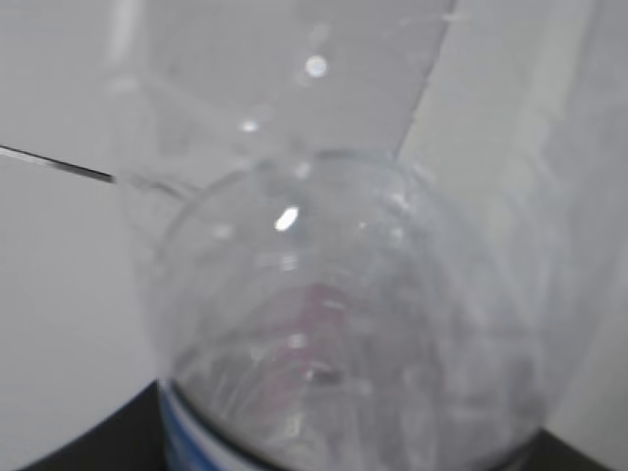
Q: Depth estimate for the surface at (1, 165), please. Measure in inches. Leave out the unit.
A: 15.0
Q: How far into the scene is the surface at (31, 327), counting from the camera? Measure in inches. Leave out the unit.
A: 15.1
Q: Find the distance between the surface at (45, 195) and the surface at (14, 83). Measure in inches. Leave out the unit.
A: 3.6
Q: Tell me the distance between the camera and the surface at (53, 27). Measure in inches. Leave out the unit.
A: 14.9
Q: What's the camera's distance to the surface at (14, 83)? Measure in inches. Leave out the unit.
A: 15.0
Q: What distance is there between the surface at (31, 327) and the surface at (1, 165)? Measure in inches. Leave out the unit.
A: 5.1
